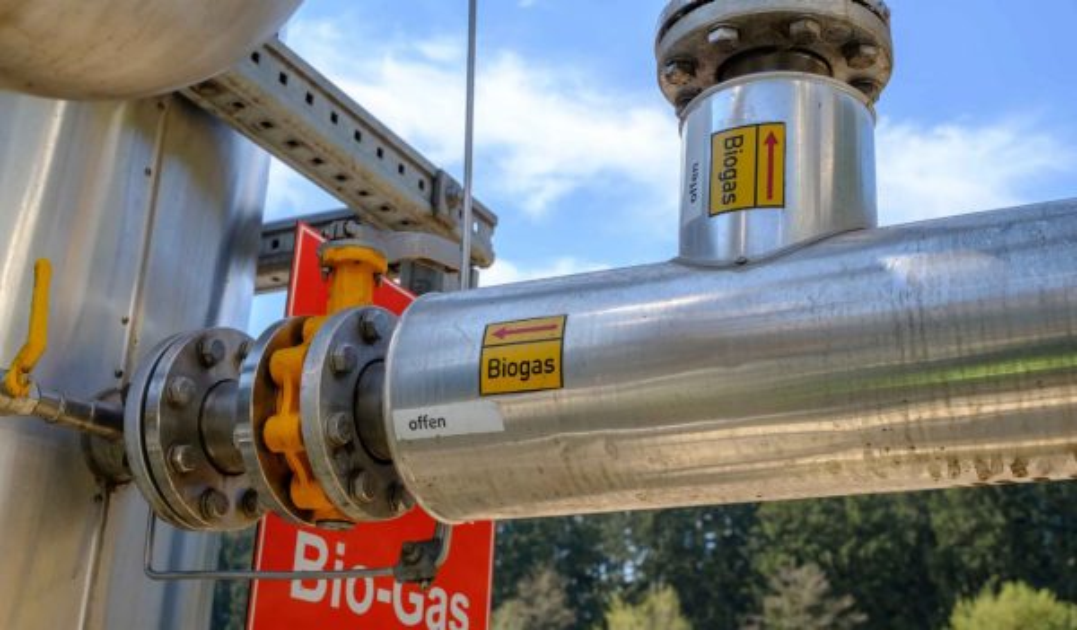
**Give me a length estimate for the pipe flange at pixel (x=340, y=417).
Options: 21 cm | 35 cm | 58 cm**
21 cm

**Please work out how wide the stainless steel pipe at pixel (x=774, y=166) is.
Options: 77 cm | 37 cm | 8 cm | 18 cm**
18 cm

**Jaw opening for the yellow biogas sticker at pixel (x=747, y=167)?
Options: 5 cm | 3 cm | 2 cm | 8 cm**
8 cm

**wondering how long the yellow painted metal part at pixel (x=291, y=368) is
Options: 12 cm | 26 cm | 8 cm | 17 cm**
26 cm

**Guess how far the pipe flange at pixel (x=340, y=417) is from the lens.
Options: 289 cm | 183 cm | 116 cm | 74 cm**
183 cm

